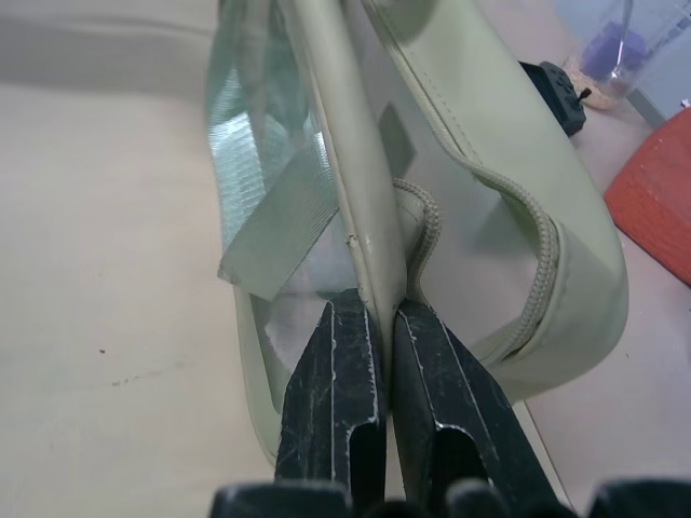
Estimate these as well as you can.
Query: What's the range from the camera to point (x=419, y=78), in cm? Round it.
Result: 12 cm
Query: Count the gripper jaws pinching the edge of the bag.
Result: Two jaws
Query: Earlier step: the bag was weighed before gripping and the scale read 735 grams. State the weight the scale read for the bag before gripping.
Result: The scale read 735 grams.
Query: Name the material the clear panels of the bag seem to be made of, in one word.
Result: Plastic
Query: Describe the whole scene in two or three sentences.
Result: A pair of dark, scuffed gripper jaws is closed around the edge of a pale green bag with see-through panels. The bag rests on a light-coloured surface. A red object, a small black item and a clear container with something purple inside are partly visible at the upper right.
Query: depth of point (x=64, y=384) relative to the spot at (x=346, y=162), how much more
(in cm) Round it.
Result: 10 cm
